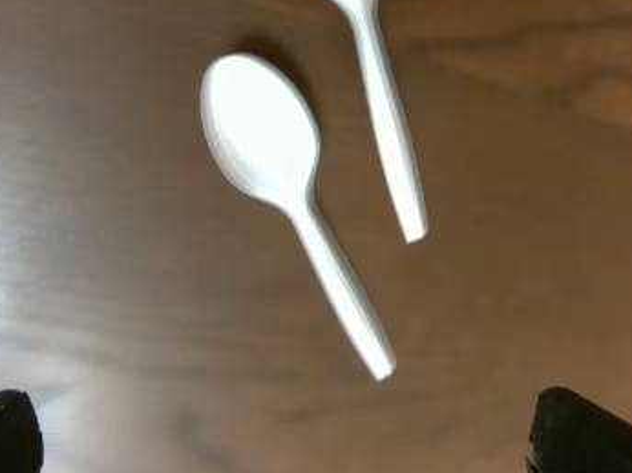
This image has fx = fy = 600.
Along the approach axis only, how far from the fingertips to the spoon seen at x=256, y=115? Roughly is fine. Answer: 15 cm.
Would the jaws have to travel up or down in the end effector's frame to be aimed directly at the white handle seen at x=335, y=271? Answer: Down.
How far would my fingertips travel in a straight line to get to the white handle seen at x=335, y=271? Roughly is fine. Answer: 17 cm.
